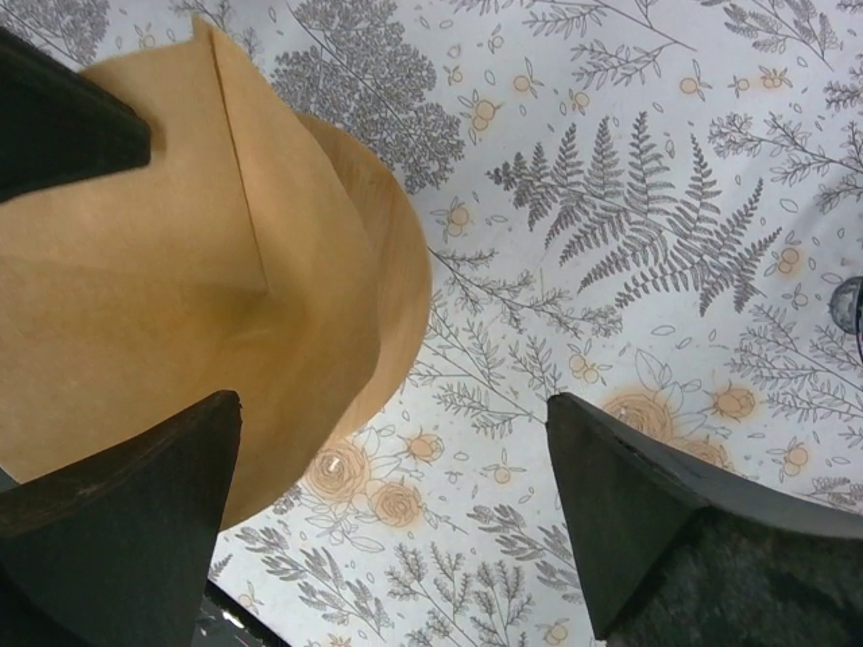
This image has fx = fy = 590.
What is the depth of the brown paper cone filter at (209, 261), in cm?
17.0
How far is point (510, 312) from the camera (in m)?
0.33
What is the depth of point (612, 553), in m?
0.10
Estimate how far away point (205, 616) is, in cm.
36.4
